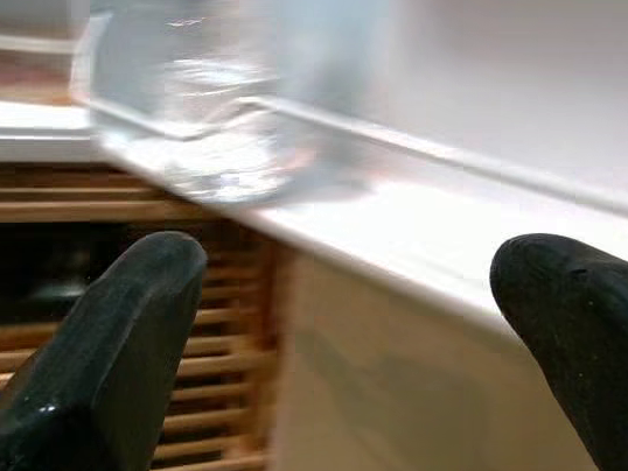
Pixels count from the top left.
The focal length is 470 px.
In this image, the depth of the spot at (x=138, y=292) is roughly 7.2 centimetres.
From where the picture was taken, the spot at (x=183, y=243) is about 9.4 centimetres away.
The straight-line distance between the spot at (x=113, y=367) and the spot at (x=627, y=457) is 7.2 centimetres.
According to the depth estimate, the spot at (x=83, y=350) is 6.1 centimetres from the camera.
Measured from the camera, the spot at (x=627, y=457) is 6.9 centimetres away.
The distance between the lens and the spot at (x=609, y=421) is 7.1 centimetres.
